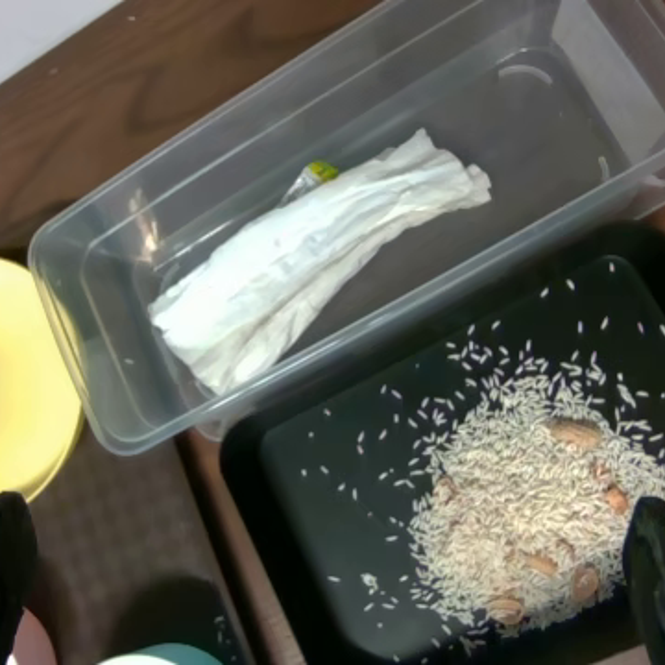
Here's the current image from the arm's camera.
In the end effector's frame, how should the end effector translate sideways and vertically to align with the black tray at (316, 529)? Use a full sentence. To center the black tray at (316, 529) on the tool axis, the gripper moves 0.2 inches left and 7.5 inches down.
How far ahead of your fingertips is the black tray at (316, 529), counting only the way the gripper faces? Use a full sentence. The forward distance from the fingertips along the gripper's axis to the black tray at (316, 529) is 8.3 inches.
